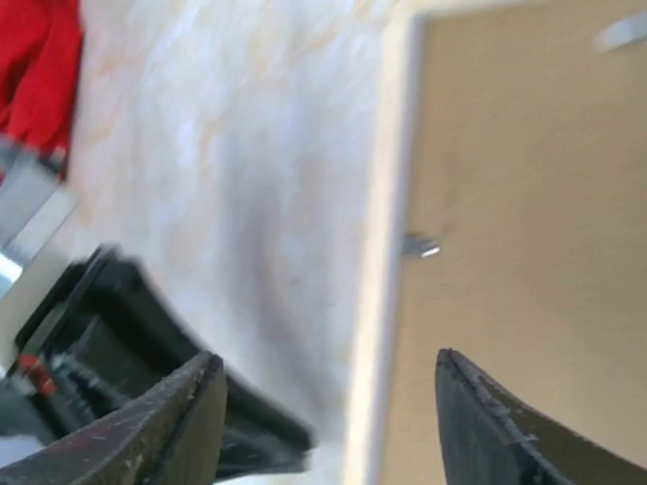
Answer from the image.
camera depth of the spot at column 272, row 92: 0.350 meters
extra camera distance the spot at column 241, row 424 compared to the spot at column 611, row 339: 0.081 meters
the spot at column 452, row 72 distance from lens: 0.253 meters
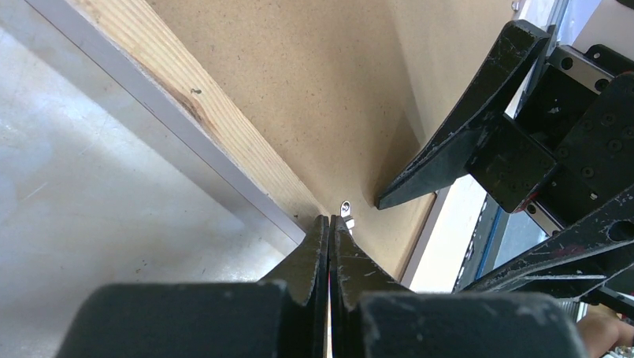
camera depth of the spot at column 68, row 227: 0.101 meters
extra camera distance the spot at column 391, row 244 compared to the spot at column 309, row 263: 0.142 meters
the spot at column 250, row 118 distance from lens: 0.134 meters
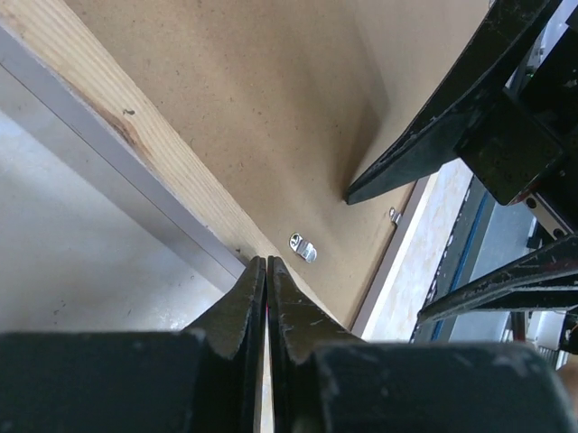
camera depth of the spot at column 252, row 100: 0.157 meters
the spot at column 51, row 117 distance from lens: 0.104 meters
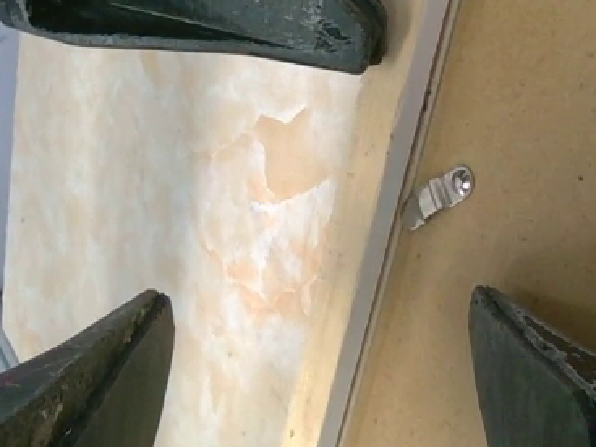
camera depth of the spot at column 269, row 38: 0.157 meters
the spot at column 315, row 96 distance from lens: 0.214 meters
